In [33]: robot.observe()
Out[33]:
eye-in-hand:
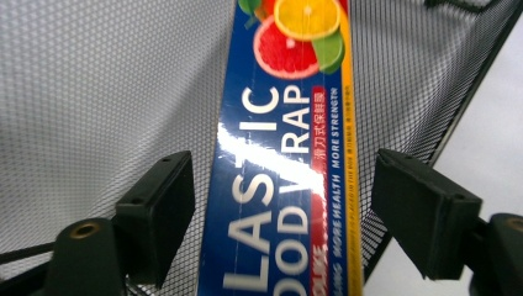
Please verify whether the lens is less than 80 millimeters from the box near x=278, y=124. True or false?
False
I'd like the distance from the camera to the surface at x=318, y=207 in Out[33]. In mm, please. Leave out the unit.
87
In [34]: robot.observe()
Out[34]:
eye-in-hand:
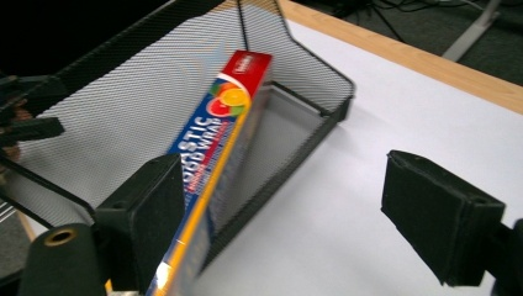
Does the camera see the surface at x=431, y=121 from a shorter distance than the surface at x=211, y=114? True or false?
False
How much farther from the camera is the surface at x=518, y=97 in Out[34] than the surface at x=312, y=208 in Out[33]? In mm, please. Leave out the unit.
271
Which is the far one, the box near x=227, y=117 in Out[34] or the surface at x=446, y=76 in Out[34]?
surface at x=446, y=76 in Out[34]
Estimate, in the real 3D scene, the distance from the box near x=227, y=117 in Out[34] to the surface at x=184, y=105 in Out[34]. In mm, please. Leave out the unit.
180
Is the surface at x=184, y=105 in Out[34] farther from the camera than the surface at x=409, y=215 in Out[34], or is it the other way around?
surface at x=184, y=105 in Out[34]
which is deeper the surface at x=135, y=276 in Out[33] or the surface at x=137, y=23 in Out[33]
surface at x=137, y=23 in Out[33]
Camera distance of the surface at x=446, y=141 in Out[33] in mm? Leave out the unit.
131
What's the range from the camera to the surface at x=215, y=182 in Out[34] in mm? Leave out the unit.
213
